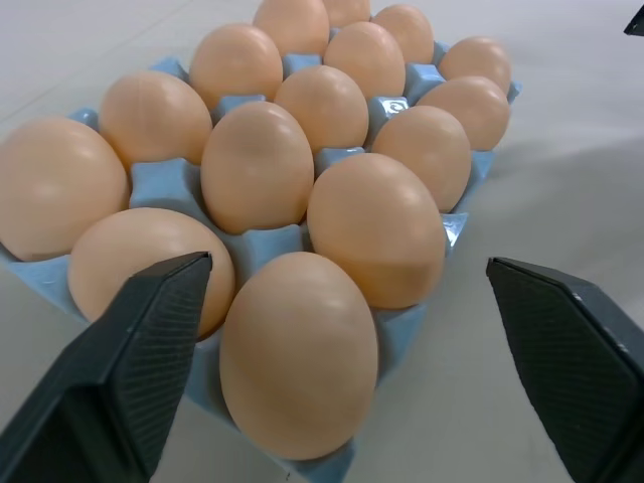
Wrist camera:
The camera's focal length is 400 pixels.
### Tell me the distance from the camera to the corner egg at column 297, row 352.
8.7 cm

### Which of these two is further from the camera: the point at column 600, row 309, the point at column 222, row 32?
the point at column 222, row 32

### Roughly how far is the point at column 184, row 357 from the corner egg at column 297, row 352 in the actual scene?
2.4 cm

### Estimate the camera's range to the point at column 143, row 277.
7.5 cm

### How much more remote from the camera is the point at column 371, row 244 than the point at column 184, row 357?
3.6 cm

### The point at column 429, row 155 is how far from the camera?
15.3 cm

